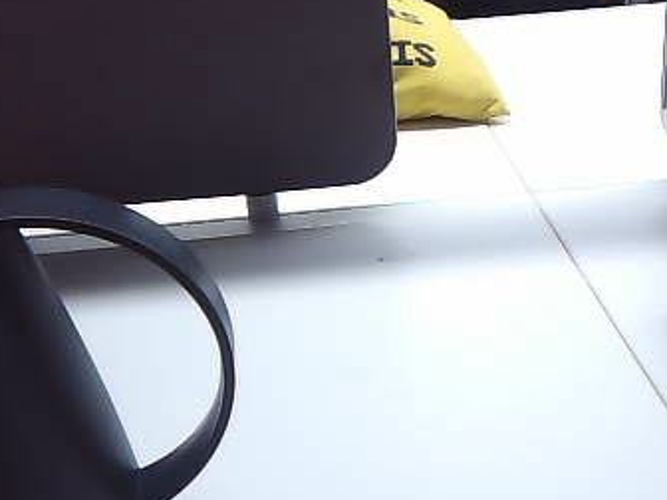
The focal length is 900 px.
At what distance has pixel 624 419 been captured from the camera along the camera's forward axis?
15.94 inches

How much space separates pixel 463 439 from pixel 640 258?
0.724 feet

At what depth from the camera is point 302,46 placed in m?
0.615

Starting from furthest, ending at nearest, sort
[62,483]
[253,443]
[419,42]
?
[419,42]
[253,443]
[62,483]

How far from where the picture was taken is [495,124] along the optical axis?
857 millimetres

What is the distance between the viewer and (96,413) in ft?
1.031

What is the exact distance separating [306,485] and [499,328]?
161 millimetres

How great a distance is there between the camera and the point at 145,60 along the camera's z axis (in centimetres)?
61.7

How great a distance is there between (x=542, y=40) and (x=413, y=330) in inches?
30.79

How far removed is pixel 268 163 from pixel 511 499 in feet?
1.153

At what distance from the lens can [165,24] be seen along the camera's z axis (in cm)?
60.8

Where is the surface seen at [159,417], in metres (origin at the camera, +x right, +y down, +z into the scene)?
(-0.085, 0.083, 0.450)

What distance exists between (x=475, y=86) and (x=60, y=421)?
627 mm

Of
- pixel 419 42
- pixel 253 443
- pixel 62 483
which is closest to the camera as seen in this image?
pixel 62 483

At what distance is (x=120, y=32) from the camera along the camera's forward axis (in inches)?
24.00

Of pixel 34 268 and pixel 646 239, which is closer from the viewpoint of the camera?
pixel 34 268

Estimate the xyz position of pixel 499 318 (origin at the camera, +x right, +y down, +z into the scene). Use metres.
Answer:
(0.094, 0.039, 0.506)

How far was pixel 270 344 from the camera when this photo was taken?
506mm

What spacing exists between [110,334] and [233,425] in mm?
136

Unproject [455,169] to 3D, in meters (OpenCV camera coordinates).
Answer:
(0.102, -0.067, 0.748)

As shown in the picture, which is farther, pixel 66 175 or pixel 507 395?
pixel 66 175

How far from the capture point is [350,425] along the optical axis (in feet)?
1.391

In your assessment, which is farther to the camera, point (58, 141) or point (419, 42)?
point (419, 42)
